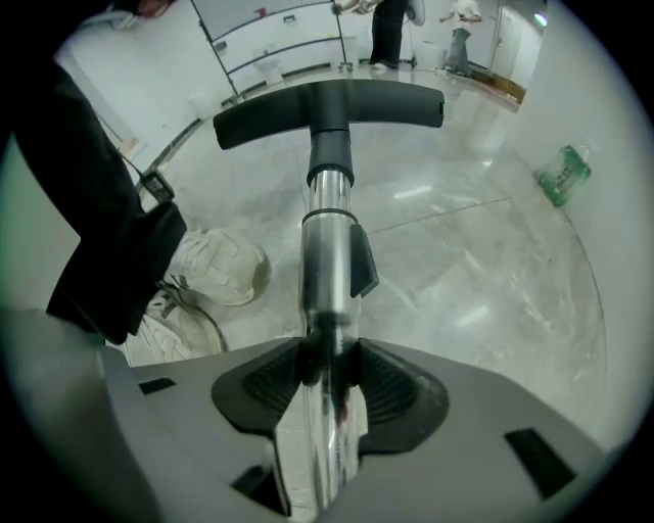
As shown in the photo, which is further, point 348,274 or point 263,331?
point 263,331

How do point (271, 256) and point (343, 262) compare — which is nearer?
point (343, 262)

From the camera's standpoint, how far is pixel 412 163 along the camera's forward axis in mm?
268

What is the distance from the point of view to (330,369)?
9.2cm

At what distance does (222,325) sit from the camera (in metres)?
0.22

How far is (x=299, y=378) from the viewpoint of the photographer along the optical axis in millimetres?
99

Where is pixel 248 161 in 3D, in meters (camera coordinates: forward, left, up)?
(0.372, 0.236, 0.293)

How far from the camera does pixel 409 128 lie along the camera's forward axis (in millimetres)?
323

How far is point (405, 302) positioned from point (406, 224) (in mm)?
122

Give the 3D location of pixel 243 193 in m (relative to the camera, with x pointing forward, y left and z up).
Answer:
(0.324, 0.207, 0.166)

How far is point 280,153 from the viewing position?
0.35 metres

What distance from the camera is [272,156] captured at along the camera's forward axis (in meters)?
0.36

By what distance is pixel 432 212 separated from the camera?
0.736ft

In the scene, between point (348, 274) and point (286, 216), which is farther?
point (286, 216)

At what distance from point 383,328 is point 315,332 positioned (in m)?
0.12

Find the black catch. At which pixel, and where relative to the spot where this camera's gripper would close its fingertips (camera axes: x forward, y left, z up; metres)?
(361,259), offset (0.000, -0.028, 0.055)

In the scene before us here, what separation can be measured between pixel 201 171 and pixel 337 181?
2.134ft

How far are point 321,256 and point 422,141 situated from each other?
1.396 ft

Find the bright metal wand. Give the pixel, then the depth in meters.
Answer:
[328,236], 0.105 meters
